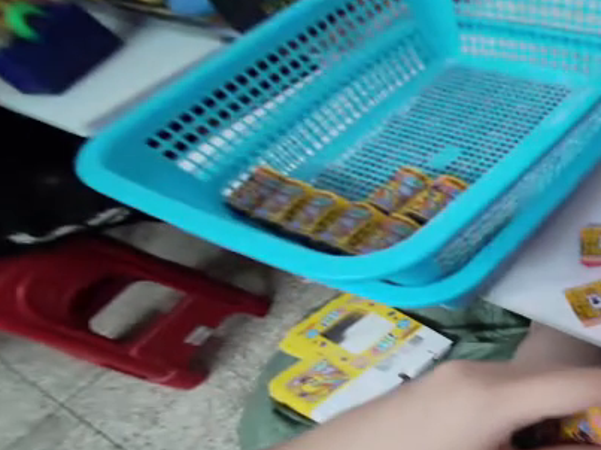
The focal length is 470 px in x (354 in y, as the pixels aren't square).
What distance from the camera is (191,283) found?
1.439m

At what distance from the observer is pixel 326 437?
0.563 feet

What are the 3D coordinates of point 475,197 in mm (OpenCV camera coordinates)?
(74, -23, 233)

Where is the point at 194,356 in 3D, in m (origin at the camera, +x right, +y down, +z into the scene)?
(-0.285, 0.465, 1.509)

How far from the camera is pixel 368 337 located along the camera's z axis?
87.9 cm

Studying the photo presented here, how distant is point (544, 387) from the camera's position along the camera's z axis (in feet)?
0.433

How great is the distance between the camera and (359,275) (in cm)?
23.2

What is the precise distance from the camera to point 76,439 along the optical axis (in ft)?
5.084

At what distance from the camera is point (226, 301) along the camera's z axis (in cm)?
149.8

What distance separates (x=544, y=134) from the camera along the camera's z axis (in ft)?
0.801

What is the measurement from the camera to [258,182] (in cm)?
41.9
